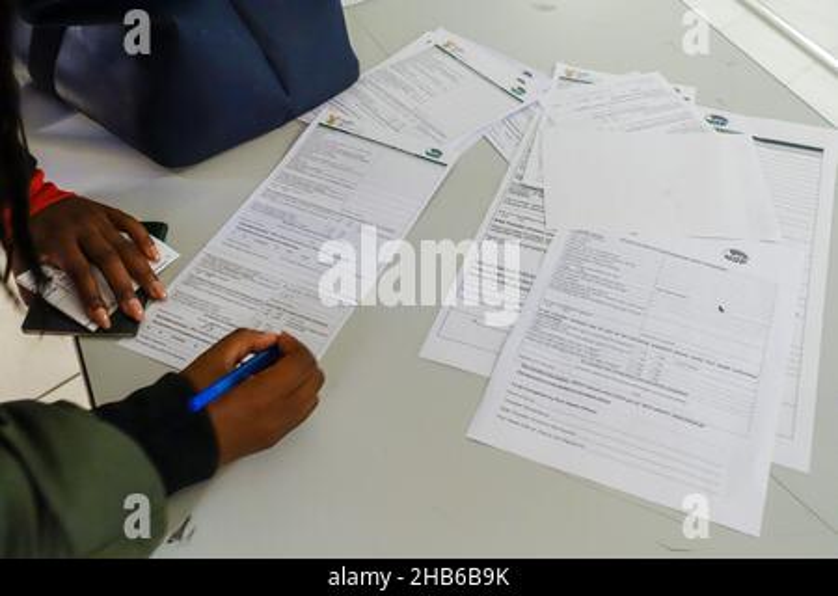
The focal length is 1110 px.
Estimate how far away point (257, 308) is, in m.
0.811
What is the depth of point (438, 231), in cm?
87.0
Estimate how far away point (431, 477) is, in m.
0.731
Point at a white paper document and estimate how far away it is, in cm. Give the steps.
Location: (652, 369)
Endpoints: (488, 388), (786, 354)
Apparent size = √((786 − 488)² + (388 − 354)²) = 300 px
Physical size ≈ 21.0 cm
Distance = focal length × physical size ÷ apparent size = 1110 × 21.0 ÷ 300 = 77.7 cm
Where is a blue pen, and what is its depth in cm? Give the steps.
Location: (235, 377)
Endpoints: (190, 406), (278, 349)
Apparent size = √((278 − 190)² + (406 − 349)²) = 105 px
Physical size ≈ 7.1 cm
Distance = focal length × physical size ÷ apparent size = 1110 × 7.1 ÷ 105 = 75.1 cm
